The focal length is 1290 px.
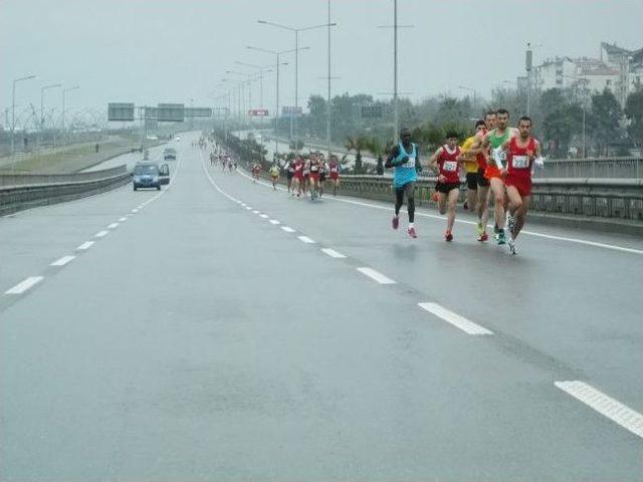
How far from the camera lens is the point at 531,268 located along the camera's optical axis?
15117mm

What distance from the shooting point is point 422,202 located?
131 ft

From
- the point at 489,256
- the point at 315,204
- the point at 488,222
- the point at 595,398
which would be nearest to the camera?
the point at 595,398

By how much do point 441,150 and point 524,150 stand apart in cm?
353

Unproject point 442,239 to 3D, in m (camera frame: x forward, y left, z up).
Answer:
(21.08, -1.98, 0.02)

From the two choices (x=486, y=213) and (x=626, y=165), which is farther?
(x=626, y=165)

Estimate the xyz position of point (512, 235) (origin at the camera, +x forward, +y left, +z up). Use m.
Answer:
(17.69, -2.63, 0.08)

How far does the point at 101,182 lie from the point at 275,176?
11.4 m

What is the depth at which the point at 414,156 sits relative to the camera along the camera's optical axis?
72.5 feet

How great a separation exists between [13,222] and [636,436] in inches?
995

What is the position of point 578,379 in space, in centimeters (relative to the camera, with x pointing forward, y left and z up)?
(760, -151, -81)

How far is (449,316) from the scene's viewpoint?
10500 mm

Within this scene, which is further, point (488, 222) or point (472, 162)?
point (488, 222)

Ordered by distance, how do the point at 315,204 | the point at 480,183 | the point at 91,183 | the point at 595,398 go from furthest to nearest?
the point at 91,183 → the point at 315,204 → the point at 480,183 → the point at 595,398

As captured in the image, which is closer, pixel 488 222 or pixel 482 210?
pixel 482 210

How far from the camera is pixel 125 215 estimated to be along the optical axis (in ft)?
110

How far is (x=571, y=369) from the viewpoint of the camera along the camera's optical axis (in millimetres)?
7957

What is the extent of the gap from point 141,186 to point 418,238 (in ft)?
189

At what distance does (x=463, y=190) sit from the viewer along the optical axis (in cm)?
3500

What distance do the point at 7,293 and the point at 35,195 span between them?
3350cm

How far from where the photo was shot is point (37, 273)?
14.8 m

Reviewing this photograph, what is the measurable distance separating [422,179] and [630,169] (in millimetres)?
17265

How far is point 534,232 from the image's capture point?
23.3 m
